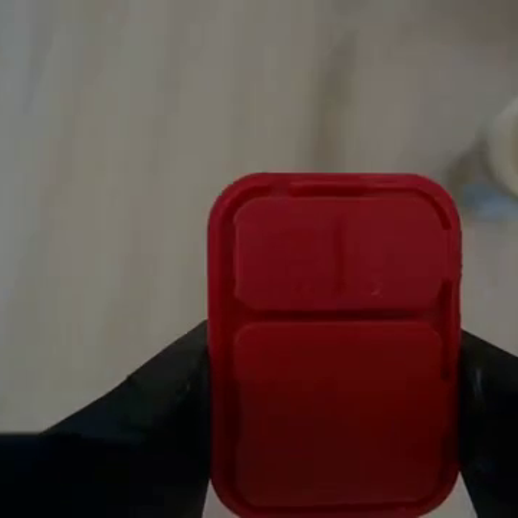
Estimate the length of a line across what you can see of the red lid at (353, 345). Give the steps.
Actual size ≈ 4.7 cm
Edges: (209, 345), (458, 345)
Size in pixels = 458 - 209 = 249 px
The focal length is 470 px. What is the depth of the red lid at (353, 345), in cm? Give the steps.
Distance = focal length × actual size / size in pixels = 470 × 4.7 / 249 = 8.9 cm
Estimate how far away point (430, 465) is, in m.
0.087
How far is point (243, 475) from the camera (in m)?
0.087
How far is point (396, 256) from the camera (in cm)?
8.5
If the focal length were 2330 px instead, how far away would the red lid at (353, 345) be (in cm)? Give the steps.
Distance = focal length × actual size / size in pixels = 2330 × 4.7 / 249 = 44.0 cm
